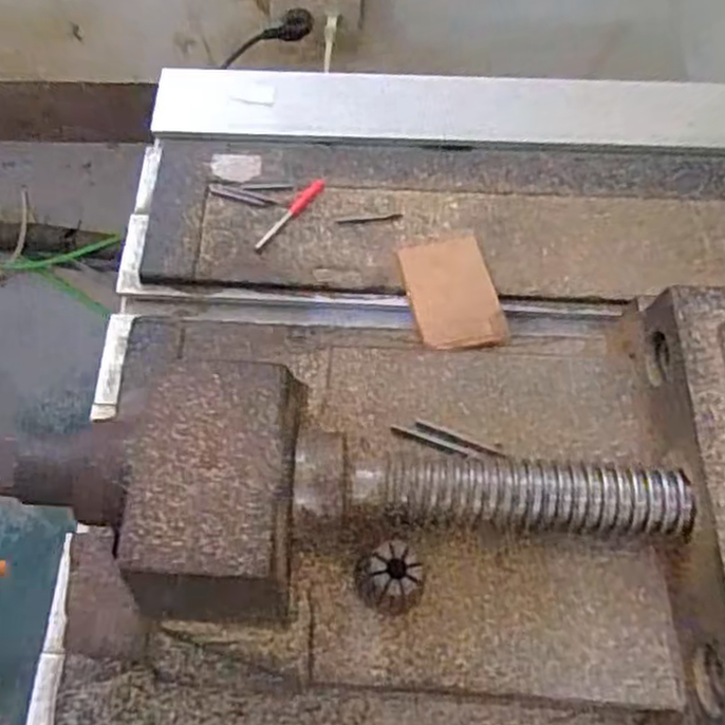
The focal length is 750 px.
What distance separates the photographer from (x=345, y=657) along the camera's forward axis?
235 millimetres

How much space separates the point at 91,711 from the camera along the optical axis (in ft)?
0.93

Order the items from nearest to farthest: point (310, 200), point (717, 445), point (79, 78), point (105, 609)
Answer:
1. point (717, 445)
2. point (105, 609)
3. point (310, 200)
4. point (79, 78)

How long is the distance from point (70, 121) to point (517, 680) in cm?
127.8

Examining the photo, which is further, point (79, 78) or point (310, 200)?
point (79, 78)

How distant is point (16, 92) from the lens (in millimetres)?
1186

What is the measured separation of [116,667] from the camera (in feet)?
0.94

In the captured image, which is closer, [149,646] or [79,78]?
[149,646]

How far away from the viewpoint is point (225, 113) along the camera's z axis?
397 mm

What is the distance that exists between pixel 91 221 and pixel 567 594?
1224mm

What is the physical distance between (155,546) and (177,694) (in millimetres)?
110

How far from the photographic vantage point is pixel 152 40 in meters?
1.08

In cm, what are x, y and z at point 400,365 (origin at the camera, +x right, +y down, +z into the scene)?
(1.1, -0.2, 27.0)

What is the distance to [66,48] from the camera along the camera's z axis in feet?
3.58

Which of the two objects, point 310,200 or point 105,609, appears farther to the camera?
point 310,200

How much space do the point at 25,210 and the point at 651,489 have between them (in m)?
1.21

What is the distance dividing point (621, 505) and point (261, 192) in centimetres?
22.5

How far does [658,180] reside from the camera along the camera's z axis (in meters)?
0.38

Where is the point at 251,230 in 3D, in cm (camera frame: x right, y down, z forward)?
(-5.7, -6.7, 35.9)

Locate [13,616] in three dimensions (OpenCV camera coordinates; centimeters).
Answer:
(-47.7, 33.3, 102.5)

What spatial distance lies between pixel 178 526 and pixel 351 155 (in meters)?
0.23

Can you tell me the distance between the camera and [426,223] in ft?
1.20

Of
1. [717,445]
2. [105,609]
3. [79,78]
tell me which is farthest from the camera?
[79,78]
